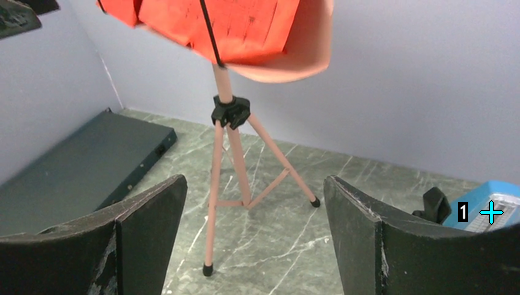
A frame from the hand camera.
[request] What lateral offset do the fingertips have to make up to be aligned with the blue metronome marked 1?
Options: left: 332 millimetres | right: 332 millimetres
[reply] right: 332 millimetres
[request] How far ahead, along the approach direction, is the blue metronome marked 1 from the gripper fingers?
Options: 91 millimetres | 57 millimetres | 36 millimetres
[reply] 91 millimetres
